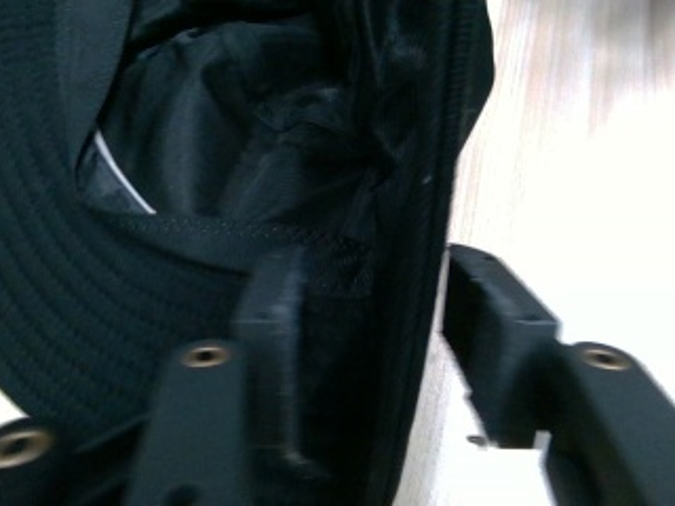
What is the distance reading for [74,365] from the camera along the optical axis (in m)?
0.14

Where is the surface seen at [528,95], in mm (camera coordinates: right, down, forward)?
(88, -72, 210)

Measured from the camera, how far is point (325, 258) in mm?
163

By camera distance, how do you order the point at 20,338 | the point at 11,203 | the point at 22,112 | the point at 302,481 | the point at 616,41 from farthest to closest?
the point at 616,41, the point at 22,112, the point at 11,203, the point at 20,338, the point at 302,481

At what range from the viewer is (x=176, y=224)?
170 mm

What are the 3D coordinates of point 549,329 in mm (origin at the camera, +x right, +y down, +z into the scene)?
(33, 12, 72)

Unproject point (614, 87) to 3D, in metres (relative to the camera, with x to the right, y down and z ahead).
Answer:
(0.127, -0.076, 0.210)

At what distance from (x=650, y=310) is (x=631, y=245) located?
0.085ft

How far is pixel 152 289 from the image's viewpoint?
0.535 ft

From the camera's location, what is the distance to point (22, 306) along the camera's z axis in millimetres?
160

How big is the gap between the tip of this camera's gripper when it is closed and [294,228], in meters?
0.06

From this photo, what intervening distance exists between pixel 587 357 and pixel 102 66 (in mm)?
223

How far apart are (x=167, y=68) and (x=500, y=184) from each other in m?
0.15

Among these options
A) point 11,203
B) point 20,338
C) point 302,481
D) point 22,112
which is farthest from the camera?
point 22,112

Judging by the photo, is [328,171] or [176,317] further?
[328,171]

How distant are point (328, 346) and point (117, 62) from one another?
0.535 feet

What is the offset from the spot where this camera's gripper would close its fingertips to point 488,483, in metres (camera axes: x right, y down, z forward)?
(0.035, 0.060, 0.020)

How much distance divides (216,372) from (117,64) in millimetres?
193

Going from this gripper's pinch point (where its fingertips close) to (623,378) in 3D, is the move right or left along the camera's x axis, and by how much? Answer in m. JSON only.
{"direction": "right", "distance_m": 0.030}

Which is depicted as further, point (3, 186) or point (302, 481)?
point (3, 186)

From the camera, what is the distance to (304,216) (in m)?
0.17

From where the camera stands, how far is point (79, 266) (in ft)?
0.55

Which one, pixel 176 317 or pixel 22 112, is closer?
pixel 176 317

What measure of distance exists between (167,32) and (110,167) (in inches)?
3.08

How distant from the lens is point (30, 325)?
15.5 centimetres

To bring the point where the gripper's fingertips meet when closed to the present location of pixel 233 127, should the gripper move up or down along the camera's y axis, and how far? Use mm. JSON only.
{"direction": "up", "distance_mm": 60}

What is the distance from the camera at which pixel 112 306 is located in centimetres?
15.9
